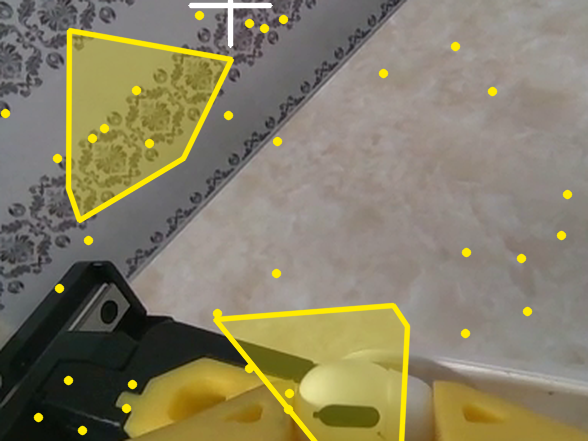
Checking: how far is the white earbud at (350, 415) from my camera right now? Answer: roughly 8.3 centimetres
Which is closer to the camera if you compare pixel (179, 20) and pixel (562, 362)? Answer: pixel (562, 362)
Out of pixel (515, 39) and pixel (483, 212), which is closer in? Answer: pixel (483, 212)
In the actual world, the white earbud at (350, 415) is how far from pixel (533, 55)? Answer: roughly 51.4 centimetres
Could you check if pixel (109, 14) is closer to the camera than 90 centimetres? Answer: yes
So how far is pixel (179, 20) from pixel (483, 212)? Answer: roughly 34.6 centimetres
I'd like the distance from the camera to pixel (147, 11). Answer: roughly 56.6 centimetres
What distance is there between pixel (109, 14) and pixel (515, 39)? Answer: roughly 37.3 centimetres
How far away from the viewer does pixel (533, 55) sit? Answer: roughly 51.8 centimetres
